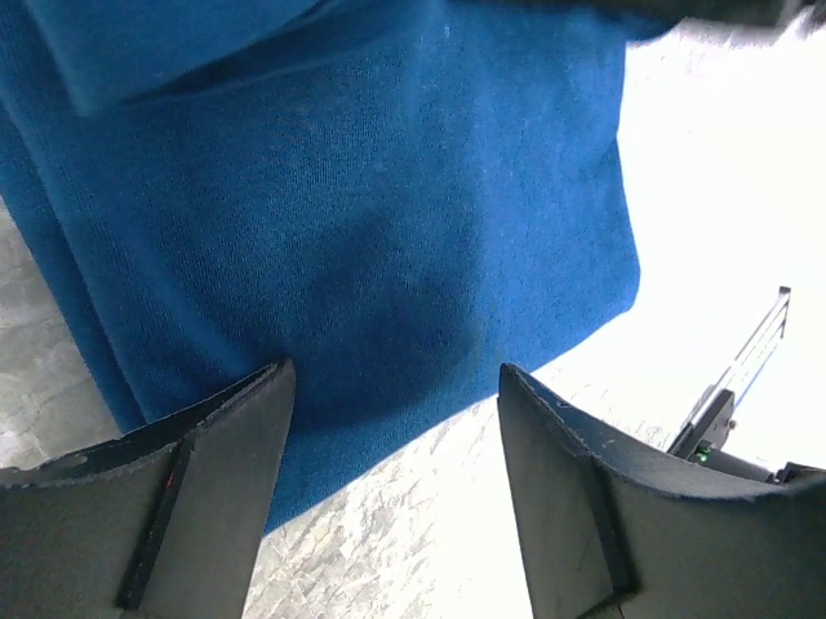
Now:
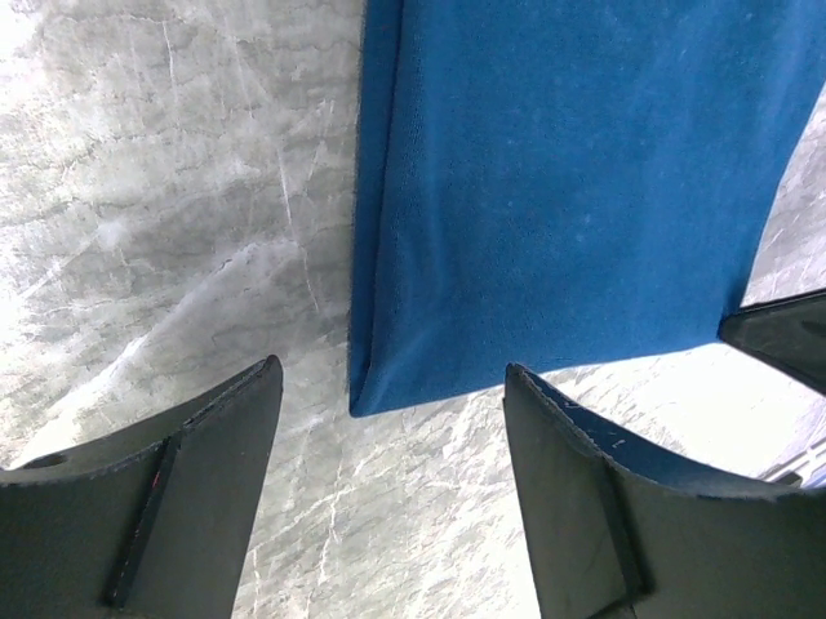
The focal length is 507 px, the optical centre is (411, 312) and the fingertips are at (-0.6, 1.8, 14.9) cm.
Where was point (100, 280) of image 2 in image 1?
out of view
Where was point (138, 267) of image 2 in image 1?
out of view
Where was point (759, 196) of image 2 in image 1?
[603, 156]
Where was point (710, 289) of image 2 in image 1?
[590, 270]
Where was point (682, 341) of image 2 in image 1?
[570, 338]
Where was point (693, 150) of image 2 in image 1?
[510, 133]
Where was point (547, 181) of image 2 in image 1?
[339, 230]
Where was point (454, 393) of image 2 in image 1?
[332, 491]
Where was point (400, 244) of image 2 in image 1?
[154, 373]
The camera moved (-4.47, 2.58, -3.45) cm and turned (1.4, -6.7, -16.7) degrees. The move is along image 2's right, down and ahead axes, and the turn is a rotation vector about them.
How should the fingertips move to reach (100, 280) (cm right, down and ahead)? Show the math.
Match in image 1: out of view, so can't triangulate
Estimated depth: about 13.2 cm
Right of the camera = (x - centre x) * depth / focal length = (100 - 411) * 13.2 / 507 = -8.1 cm
Down from the camera = (y - centre y) * depth / focal length = (280 - 312) * 13.2 / 507 = -0.8 cm
Offset = (right, down, depth) - fingertips = (-8.1, -0.8, 13.2) - (-0.6, 1.8, 14.9) = (-7.5, -2.6, -1.7) cm
Between the fingers? no
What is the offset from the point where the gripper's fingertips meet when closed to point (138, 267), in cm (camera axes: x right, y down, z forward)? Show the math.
Match in image 1: out of view, so can't triangulate
Estimated depth: about 13.5 cm
Right of the camera = (x - centre x) * depth / focal length = (138 - 411) * 13.5 / 507 = -7.3 cm
Down from the camera = (y - centre y) * depth / focal length = (267 - 312) * 13.5 / 507 = -1.2 cm
Offset = (right, down, depth) - fingertips = (-7.3, -1.2, 13.5) - (-0.6, 1.8, 14.9) = (-6.7, -3.0, -1.4) cm
Between the fingers? no
